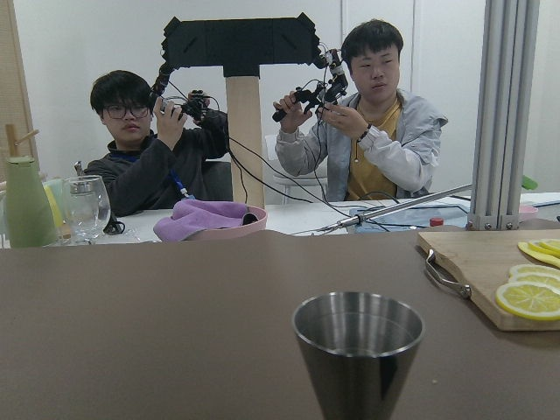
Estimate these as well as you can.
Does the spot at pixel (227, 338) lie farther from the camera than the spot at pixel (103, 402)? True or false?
true

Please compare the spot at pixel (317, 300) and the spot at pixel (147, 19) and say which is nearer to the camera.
spot at pixel (317, 300)

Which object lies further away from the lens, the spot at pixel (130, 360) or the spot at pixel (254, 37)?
spot at pixel (254, 37)

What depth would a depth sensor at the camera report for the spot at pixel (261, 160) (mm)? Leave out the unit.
1184

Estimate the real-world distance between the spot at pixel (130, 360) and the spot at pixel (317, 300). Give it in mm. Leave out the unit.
226

